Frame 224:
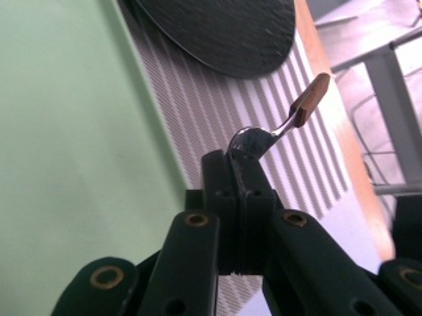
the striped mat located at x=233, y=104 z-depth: 24.5 centimeters
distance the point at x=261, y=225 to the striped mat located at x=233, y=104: 17.4 centimeters
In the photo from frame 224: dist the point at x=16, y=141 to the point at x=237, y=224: 12.2 centimeters
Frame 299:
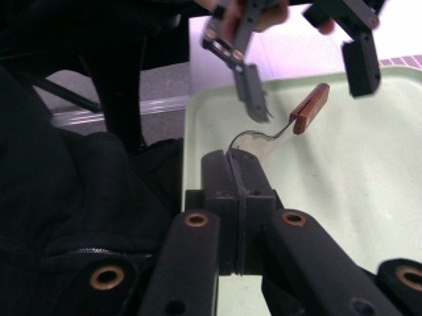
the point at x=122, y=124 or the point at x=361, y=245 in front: the point at x=361, y=245
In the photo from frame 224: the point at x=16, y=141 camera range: 13.8 centimeters
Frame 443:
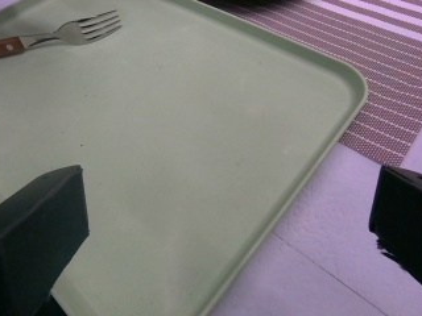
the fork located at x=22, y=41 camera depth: 28.9 centimeters
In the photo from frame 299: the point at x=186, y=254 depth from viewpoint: 6.1 centimeters
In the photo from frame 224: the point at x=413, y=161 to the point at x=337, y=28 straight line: 119.3 centimeters
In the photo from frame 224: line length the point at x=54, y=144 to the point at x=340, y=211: 31.0 centimeters
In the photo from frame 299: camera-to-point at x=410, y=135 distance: 27.1 centimeters
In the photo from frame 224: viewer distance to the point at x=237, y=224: 8.3 centimeters
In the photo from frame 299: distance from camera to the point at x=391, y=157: 25.8 centimeters
